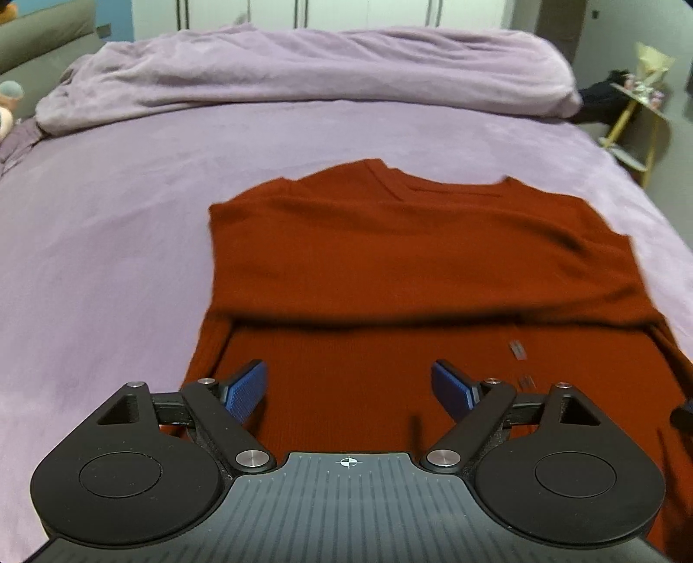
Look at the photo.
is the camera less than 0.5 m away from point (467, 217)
Yes
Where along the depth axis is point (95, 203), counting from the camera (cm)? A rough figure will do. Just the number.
30
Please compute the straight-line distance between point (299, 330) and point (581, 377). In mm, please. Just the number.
206
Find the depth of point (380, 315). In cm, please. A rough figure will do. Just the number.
20
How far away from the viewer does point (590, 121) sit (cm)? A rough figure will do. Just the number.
153
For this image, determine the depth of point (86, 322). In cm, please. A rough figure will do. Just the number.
19
